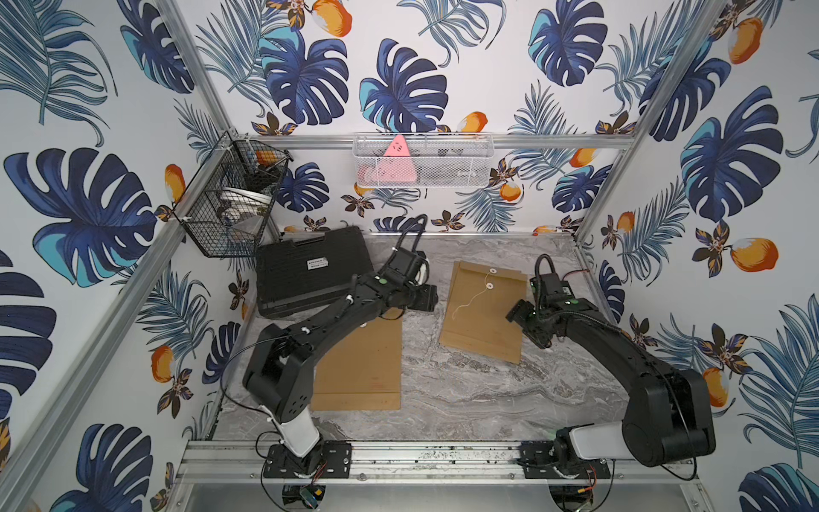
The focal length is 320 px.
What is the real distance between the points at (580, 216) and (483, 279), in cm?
48.6
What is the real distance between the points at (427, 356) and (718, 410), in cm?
66.7
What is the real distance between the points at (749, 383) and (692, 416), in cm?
33.9
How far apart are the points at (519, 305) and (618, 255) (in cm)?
46.8
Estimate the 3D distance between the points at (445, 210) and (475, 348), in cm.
53.2
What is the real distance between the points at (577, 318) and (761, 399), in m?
0.385
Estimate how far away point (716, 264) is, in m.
0.698
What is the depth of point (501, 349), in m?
0.943
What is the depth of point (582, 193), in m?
1.138
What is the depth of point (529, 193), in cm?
113.5
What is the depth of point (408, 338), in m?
0.968
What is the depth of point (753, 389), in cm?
61.7
